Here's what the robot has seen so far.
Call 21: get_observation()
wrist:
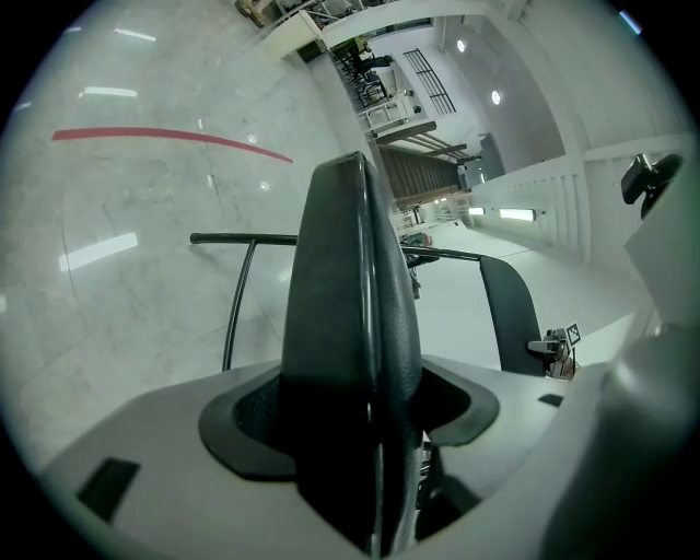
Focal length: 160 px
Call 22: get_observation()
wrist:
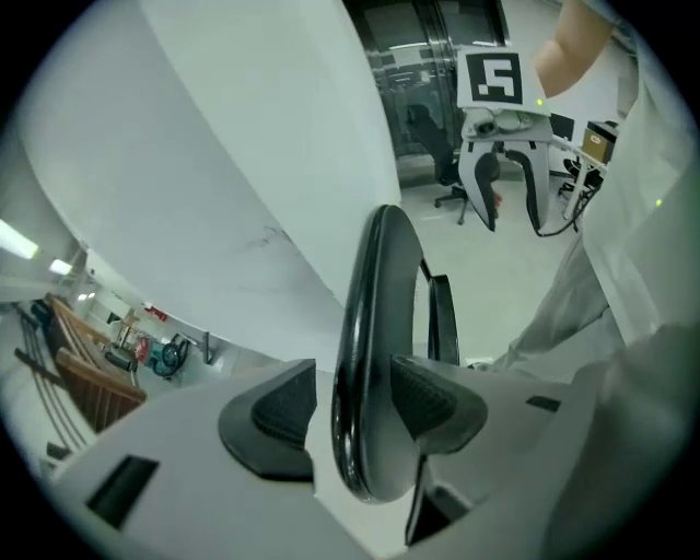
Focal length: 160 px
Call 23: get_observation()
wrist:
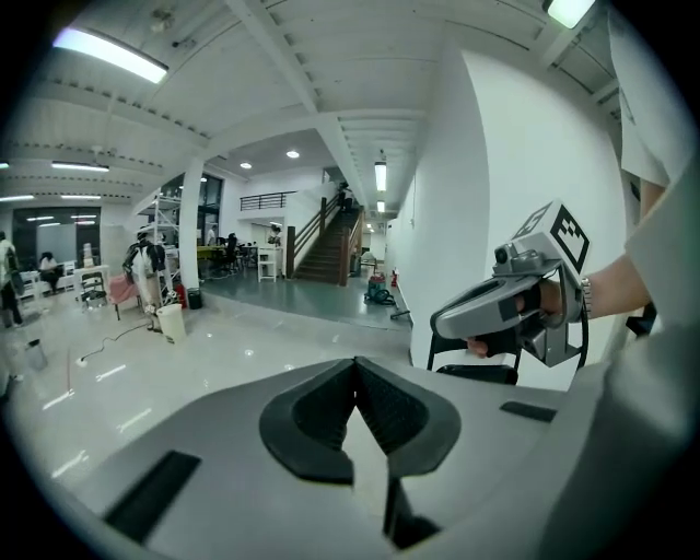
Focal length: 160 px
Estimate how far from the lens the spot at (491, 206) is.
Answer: Roughly 53.5 centimetres
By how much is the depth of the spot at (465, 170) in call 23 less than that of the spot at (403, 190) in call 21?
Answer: 261.1 centimetres
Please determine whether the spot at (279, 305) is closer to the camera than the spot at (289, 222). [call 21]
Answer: Yes
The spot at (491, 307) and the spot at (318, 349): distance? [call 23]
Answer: Roughly 188.3 centimetres
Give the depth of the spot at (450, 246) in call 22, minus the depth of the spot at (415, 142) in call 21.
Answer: -190.3 centimetres
